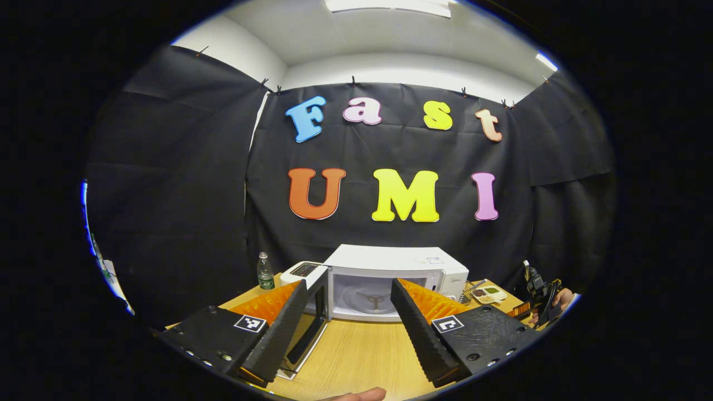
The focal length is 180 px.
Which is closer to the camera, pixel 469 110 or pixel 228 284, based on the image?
pixel 228 284

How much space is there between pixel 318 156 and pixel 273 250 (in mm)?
622

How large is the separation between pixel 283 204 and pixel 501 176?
1.202 m

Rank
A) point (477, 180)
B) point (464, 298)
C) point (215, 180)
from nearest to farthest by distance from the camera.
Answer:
point (464, 298)
point (215, 180)
point (477, 180)

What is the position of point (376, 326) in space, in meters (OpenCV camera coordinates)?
(0.069, 0.419, 0.411)

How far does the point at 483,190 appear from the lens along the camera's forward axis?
2.479 feet

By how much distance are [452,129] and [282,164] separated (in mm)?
991

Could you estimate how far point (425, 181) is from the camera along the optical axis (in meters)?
0.836

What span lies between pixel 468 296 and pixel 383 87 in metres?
1.332

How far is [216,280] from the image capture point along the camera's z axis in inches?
24.44

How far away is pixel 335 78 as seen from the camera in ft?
3.096

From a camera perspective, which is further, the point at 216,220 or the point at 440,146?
the point at 440,146

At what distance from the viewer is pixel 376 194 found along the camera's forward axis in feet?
2.806

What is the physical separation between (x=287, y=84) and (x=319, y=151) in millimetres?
748

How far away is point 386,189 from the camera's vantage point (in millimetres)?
853

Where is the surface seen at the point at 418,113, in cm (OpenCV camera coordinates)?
(37.4, -59.3, 86.4)

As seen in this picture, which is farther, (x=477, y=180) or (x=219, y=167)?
(x=477, y=180)

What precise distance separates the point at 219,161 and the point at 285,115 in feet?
1.710

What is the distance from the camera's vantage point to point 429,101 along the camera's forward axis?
2.805ft

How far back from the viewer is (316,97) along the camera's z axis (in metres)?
0.925

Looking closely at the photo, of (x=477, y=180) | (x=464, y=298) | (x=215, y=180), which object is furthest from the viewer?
(x=477, y=180)

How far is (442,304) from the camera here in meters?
0.092

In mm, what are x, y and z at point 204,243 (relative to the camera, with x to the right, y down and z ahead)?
(-703, 213, 598)
